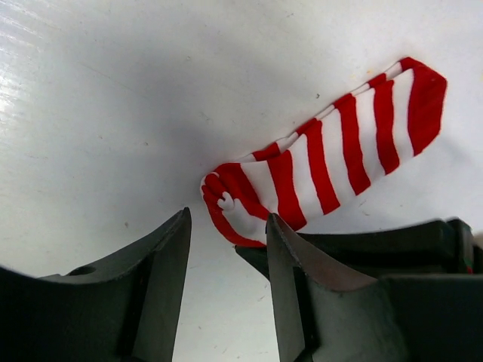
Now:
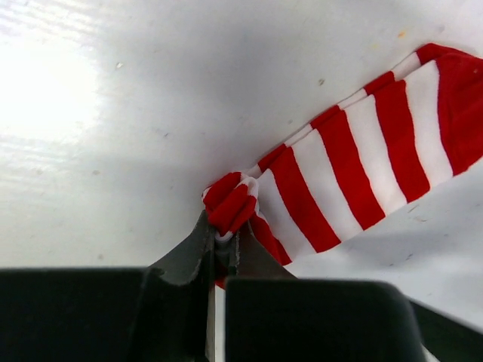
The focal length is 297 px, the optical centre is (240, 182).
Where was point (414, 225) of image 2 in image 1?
[361, 218]
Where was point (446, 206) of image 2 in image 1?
[382, 204]
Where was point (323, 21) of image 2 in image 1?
[325, 53]
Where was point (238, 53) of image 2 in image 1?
[270, 65]
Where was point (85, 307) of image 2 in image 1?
on the gripper
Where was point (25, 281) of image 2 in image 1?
on the gripper
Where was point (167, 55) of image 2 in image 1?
[223, 57]
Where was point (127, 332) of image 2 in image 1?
on the gripper
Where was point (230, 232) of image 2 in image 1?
on the gripper
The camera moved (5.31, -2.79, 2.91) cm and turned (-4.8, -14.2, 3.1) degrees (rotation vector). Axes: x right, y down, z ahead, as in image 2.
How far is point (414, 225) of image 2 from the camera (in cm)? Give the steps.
In image 1: (361, 218)
Lens distortion: small
With the camera's turn undone = (361, 218) rotated by (4.8, 14.2, -3.1) degrees = (459, 187)
Parallax in x = 459 - 414 = 45 px
Pixels from centre = 459 - 240 = 219 px
Depth = (focal length * move right - pixels from centre * move ahead) / parallax = (297 * 5.31 - 219 * 2.91) / 45 = (1577.07 - 637.29) / 45 = 939.78 / 45 = 20.9 cm
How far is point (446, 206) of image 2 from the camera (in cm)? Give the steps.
In image 1: (382, 204)
Lens distortion: small
With the camera's turn undone = (382, 204) rotated by (4.8, 14.2, -3.1) degrees = (487, 169)
Parallax in x = 487 - 446 = 41 px
Pixels from centre = 487 - 240 = 247 px
Depth = (focal length * move right - pixels from centre * move ahead) / parallax = (297 * 5.31 - 247 * 2.91) / 41 = (1577.07 - 718.77) / 41 = 858.3 / 41 = 20.9 cm
